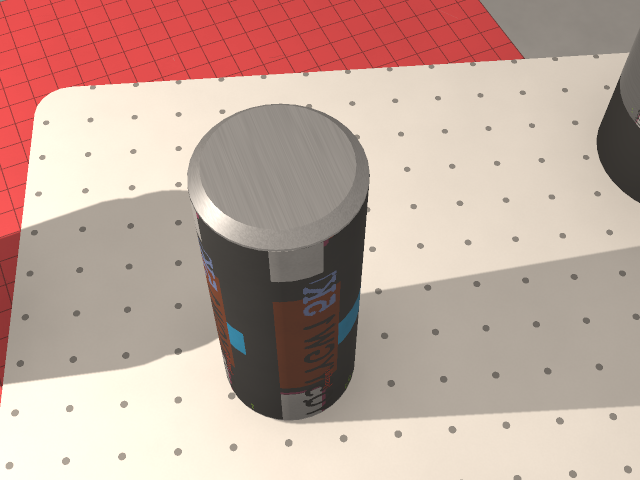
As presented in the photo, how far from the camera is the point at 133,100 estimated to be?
445 mm

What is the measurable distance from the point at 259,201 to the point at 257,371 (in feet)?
0.29

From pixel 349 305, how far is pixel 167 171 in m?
0.16

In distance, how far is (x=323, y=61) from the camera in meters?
0.46

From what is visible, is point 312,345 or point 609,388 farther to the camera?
point 609,388

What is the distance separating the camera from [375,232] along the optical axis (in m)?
0.40

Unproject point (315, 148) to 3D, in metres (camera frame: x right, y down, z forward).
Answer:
(-0.001, -0.027, 0.257)

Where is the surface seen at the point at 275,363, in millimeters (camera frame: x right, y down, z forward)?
(-15, 42, 305)

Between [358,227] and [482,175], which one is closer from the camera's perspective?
[358,227]

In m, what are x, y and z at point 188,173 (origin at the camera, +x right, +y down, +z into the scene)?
(-0.038, -0.019, 0.257)

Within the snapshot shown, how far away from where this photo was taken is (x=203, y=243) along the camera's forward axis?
26.4 cm

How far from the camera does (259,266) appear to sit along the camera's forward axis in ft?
0.82

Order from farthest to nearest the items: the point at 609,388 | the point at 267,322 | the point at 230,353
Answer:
1. the point at 609,388
2. the point at 230,353
3. the point at 267,322

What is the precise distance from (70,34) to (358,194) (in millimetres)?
280

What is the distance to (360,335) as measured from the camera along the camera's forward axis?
374 millimetres

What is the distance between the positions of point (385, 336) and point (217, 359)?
0.07 metres

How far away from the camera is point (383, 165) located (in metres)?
0.42

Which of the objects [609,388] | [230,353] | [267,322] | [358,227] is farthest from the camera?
[609,388]

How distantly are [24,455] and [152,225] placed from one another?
0.12 m

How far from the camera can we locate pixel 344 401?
35.8 centimetres

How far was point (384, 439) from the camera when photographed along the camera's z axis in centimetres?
34.9

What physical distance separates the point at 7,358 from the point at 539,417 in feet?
0.72

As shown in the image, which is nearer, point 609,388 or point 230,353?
point 230,353
